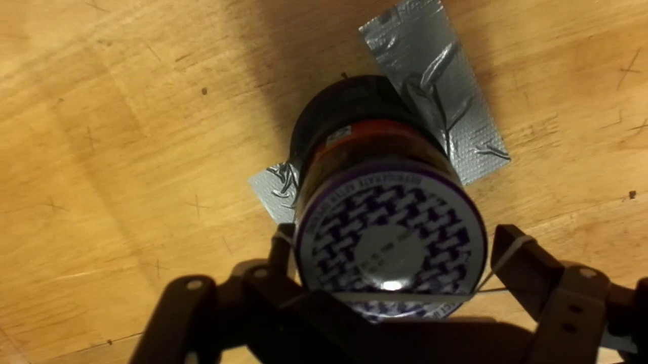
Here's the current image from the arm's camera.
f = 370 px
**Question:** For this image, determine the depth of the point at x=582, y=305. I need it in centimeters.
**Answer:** 9.3

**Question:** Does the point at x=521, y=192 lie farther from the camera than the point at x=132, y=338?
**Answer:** No

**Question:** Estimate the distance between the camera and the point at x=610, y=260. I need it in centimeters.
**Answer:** 28.0

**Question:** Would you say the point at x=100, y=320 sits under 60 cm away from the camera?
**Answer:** Yes

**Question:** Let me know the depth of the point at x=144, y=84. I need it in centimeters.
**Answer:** 24.9

